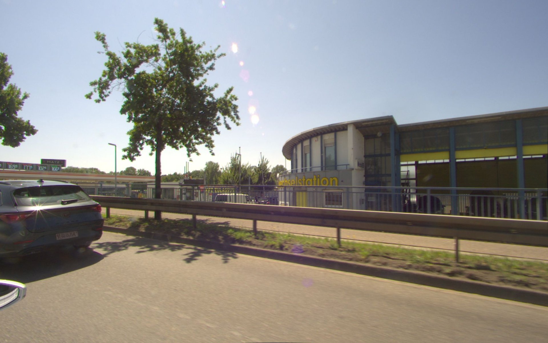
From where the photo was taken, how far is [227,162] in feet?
116

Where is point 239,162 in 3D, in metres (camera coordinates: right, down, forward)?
(-4.21, -1.61, 33.87)

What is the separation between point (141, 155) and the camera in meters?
10.1

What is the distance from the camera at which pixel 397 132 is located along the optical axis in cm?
1862

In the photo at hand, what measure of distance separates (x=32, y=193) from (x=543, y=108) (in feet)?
67.5

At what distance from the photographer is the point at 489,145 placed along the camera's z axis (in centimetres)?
1619

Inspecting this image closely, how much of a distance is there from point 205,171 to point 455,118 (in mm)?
19473

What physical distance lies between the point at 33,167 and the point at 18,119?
33873mm

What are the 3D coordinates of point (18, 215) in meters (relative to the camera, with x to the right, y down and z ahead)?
(-4.02, 0.58, 4.42)

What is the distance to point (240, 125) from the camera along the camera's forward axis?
374 inches

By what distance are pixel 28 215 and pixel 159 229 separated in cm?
301

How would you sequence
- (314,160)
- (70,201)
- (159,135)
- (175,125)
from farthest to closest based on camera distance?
(314,160) > (175,125) > (159,135) > (70,201)

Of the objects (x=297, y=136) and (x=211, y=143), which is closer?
(x=211, y=143)

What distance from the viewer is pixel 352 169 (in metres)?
17.9

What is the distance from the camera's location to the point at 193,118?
8358 millimetres

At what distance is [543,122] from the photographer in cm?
1489

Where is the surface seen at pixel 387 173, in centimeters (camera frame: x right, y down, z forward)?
(769, -18, 1909)

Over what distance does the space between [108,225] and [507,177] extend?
95.8 ft

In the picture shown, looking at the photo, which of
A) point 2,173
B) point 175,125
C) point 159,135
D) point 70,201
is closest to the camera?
point 70,201

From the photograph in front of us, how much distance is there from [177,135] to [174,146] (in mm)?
1395

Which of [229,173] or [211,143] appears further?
[229,173]

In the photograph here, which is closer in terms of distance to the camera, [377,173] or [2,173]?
[377,173]

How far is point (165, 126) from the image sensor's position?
358 inches
